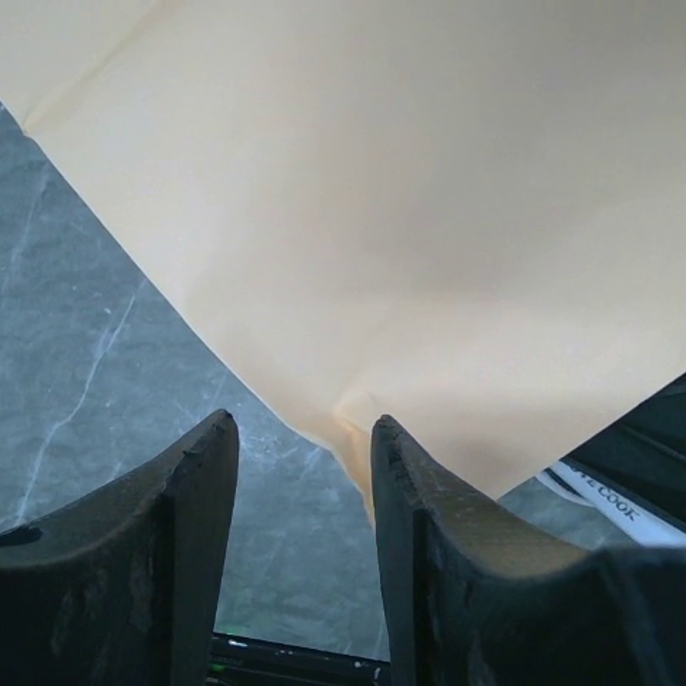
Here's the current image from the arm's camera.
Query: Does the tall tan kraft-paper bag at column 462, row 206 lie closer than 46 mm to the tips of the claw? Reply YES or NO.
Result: NO
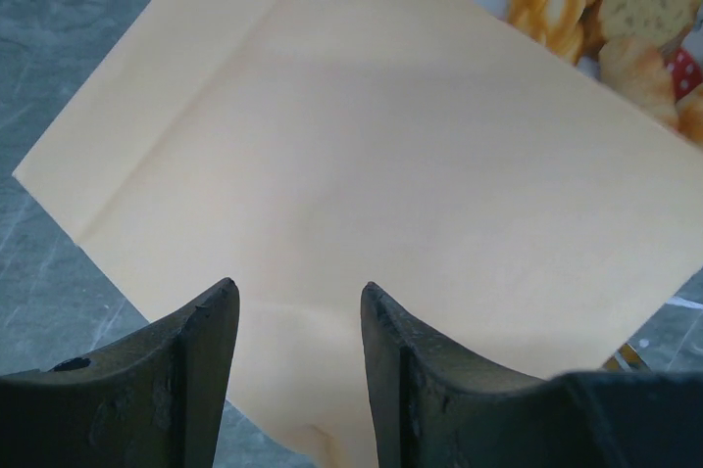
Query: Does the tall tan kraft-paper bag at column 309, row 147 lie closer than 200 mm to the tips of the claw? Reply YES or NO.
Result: YES
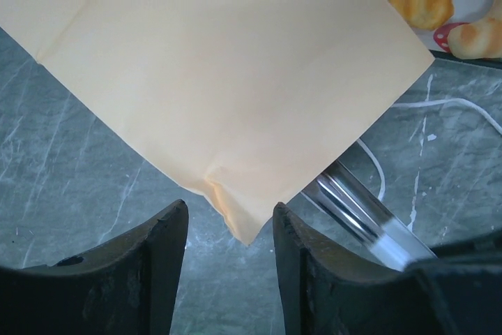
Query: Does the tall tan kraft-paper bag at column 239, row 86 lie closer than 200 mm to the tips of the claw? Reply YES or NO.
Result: YES
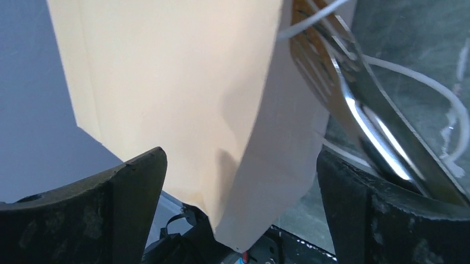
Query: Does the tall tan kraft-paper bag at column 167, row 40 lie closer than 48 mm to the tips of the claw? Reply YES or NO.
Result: NO
